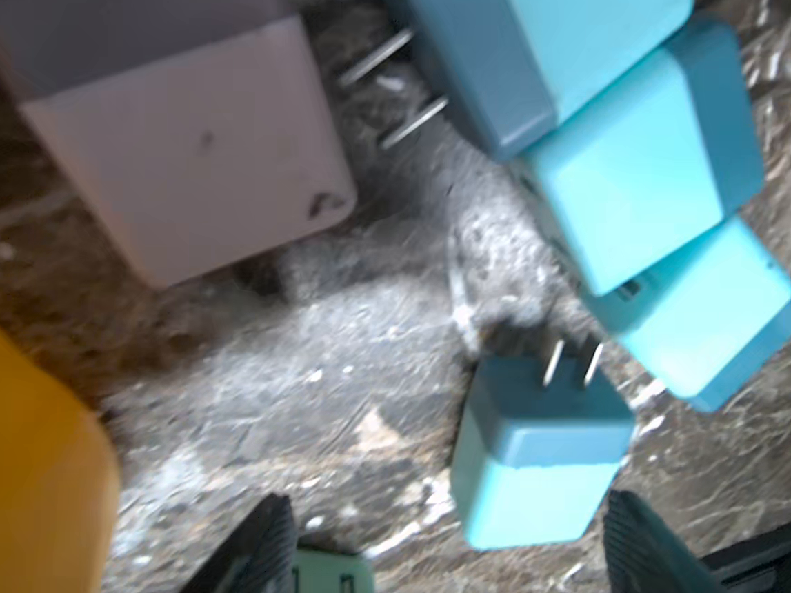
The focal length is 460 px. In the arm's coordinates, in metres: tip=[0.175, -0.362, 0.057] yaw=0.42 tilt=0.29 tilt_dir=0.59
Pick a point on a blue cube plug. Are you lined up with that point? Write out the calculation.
Blue cube plug: pixel (649, 168)
Going straight down, the gripper lands at: (405, 385)
Offset right in the picture ≈ 0.045 m
Offset up in the picture ≈ 0.062 m
Picture right, in the arm's axes = (cos(yaw), sin(yaw)) = (cos(0.42), sin(0.42)) = (0.913, 0.408)
Picture up, in the arm's axes = (-sin(yaw), cos(yaw)) = (-0.408, 0.913)
Move = offset right × picture right + offset up × picture up = 0.045 × (0.913, 0.408) + 0.062 × (-0.408, 0.913) = (0.016, 0.075) m
Target = tip + move = (0.175, -0.362) + (0.016, 0.075) = (0.191, -0.287) m
Length of the move = √(0.016² + 0.075²) = 0.077 m
Lined up (within 0.02 m)? 0.077 ≥ 0.02, so no
